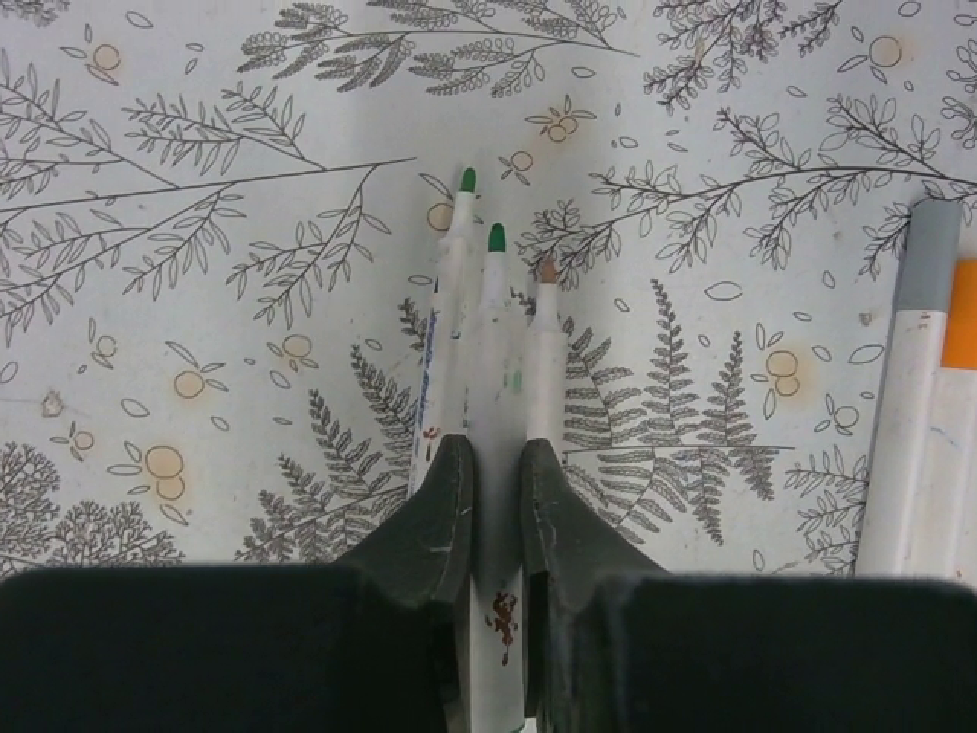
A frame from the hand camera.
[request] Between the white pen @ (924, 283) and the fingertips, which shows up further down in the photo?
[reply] the fingertips
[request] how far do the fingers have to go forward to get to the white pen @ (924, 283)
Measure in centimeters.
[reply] 5
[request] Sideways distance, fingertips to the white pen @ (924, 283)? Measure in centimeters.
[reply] right: 12
